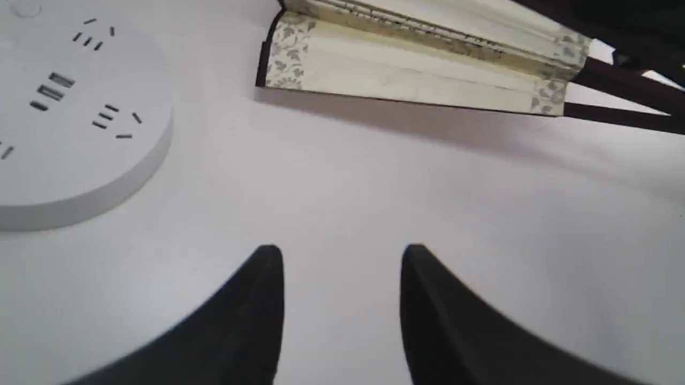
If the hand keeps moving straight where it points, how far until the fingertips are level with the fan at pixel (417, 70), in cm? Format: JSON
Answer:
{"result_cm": 19.1}
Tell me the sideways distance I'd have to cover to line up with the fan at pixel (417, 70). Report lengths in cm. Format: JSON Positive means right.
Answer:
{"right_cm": 4.9}
